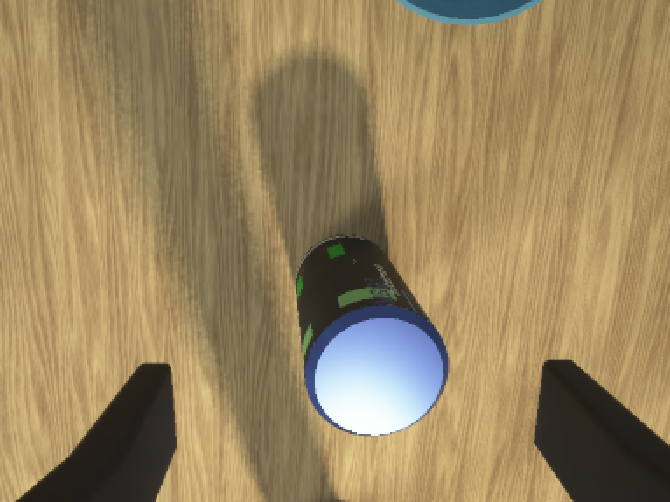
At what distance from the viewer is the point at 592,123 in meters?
0.335

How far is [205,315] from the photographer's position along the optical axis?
34.5 cm

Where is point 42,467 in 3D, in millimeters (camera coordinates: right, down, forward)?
(-205, 151, 366)

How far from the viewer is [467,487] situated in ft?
1.354

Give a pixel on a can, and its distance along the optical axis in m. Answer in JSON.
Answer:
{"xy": [366, 340], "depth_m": 0.227}

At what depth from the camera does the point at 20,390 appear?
1.136ft

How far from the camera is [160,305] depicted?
0.339 metres

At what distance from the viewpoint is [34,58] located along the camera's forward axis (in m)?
0.285

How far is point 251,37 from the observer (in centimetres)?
29.5

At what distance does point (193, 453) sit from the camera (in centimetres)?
37.6
